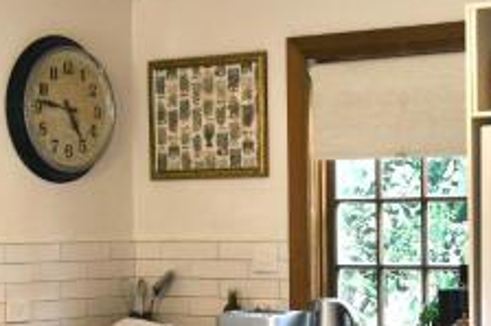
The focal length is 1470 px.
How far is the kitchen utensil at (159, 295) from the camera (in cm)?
659.4
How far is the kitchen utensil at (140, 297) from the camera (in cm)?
660.2
